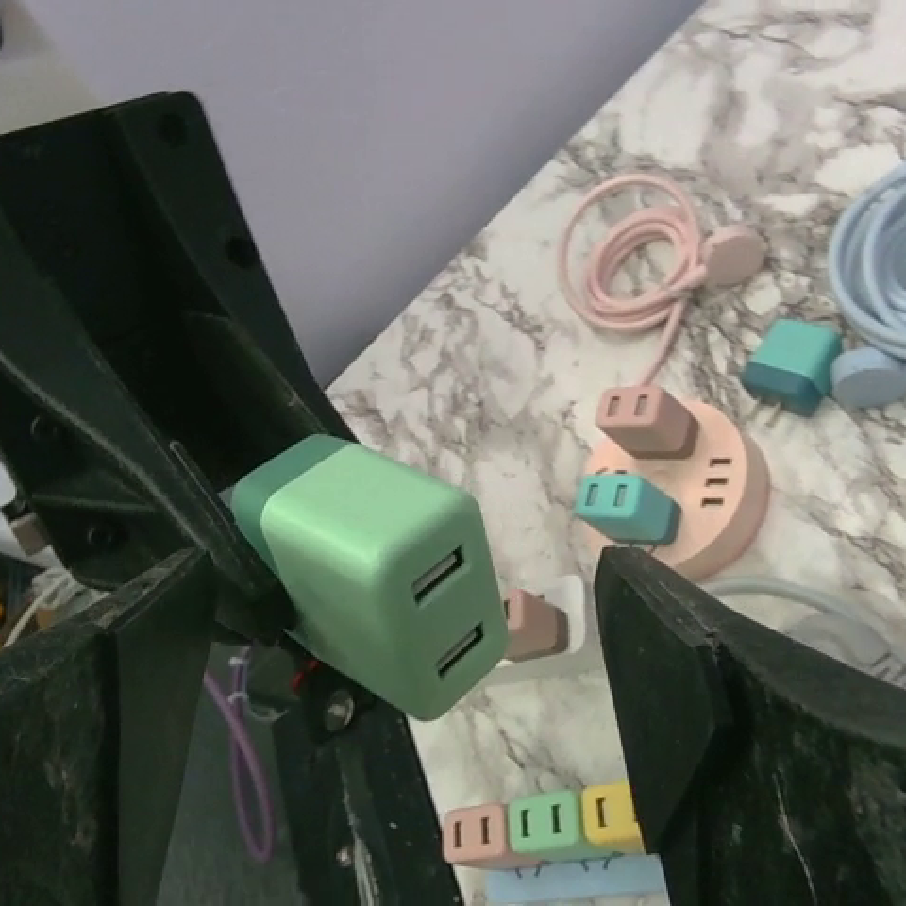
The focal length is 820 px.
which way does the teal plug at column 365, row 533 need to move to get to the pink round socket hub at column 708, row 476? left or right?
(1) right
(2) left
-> (1)
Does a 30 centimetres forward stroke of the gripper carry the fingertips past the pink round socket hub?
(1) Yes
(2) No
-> (1)
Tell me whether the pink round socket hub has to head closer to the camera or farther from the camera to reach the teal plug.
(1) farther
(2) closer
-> (2)
